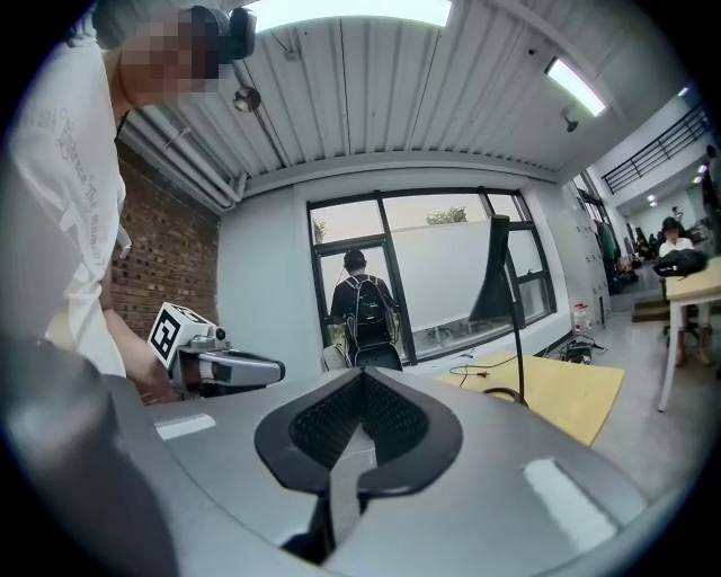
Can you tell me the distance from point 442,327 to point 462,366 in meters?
1.322

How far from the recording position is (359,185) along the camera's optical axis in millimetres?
1964

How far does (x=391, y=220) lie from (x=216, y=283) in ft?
7.531

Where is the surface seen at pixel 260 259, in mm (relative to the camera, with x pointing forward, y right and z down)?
(1706, -1131, -277)

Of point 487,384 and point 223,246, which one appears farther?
point 223,246

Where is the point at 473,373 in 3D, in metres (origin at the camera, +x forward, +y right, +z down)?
(0.606, 0.476, 0.382)

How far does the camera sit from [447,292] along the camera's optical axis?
1953 millimetres

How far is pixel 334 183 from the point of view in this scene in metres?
1.847

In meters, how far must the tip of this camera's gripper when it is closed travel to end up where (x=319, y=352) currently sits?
1.678

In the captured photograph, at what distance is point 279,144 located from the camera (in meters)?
1.389

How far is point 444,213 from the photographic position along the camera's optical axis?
84.28 inches

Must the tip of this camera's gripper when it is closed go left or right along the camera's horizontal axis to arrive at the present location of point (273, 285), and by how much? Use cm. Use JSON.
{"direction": "left", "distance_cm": 93.8}

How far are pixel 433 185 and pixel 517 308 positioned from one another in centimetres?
208.8

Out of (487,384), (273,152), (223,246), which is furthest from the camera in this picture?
(223,246)

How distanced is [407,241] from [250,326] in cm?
205.9

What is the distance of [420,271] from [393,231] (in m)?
0.597

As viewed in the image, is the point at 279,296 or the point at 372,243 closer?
the point at 279,296

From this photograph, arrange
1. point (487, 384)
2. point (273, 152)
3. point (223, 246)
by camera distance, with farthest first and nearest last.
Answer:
1. point (223, 246)
2. point (273, 152)
3. point (487, 384)

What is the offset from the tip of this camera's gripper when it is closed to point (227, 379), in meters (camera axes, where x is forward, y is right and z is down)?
(0.047, -0.154, 0.059)

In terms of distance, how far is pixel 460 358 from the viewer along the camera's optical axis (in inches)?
63.44

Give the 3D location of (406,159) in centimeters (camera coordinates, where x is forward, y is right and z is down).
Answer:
(174.0, 51.9, -150.8)

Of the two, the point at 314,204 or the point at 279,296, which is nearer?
the point at 279,296

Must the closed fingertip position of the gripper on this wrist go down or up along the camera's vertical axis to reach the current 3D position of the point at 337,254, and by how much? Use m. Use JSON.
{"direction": "up", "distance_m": 0.424}

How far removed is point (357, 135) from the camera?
4.960ft

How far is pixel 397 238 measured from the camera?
2.053 m

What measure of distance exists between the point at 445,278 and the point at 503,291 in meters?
1.774

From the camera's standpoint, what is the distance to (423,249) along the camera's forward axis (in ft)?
6.666
